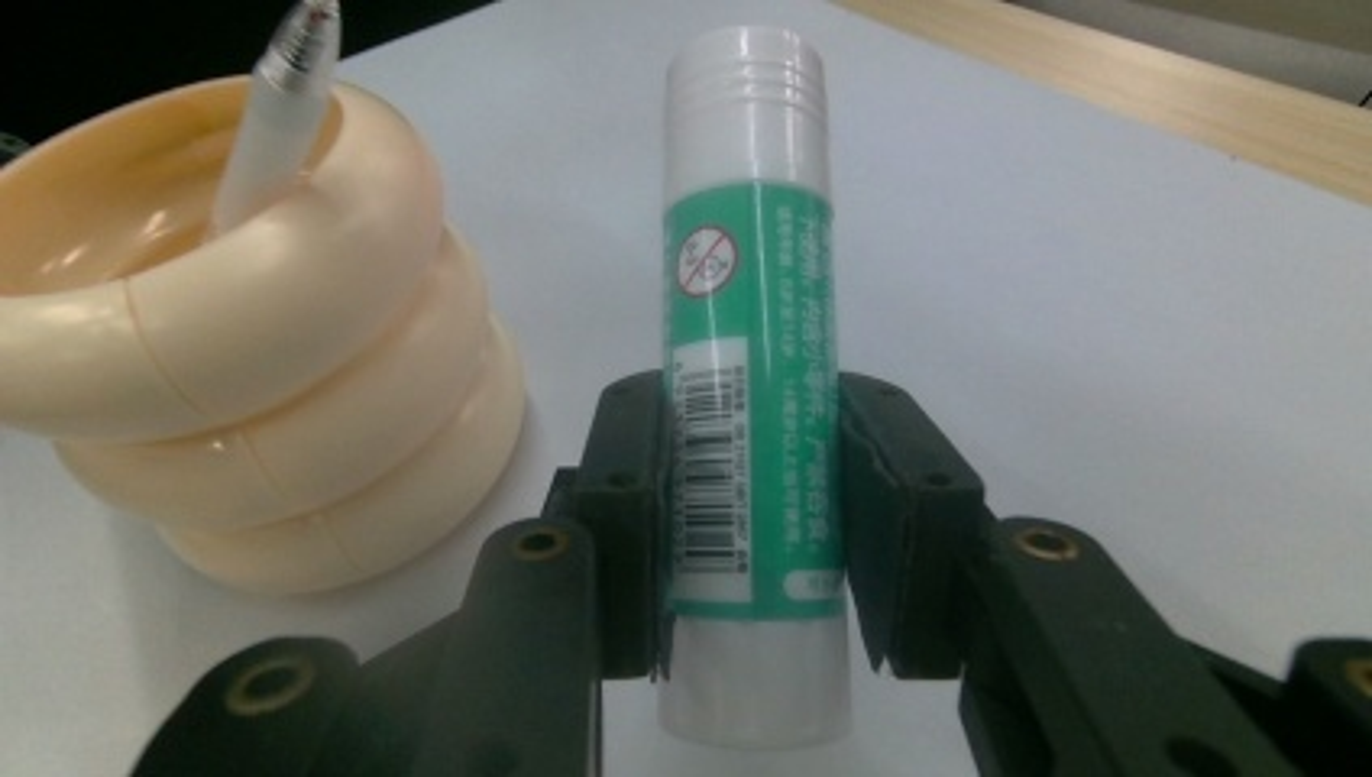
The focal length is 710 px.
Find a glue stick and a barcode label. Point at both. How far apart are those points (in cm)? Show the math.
Glue stick: at (755, 684), depth ~ 8.3 cm
Barcode label: at (713, 542), depth ~ 8.7 cm
Gap in the image plane ~ 1.7 cm
Depth gap = 8.7 - 8.3 = 0.4 cm
Total distance = sqrt(gap in the image plane**2 + depth gap**2) = sqrt(1.7**2 + 0.4**2) = 1.7 cm
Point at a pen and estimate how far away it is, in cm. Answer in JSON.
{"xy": [292, 72], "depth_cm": 11.8}
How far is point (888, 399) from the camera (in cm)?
9.3
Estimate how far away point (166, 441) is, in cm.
13.6
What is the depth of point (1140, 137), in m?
0.266
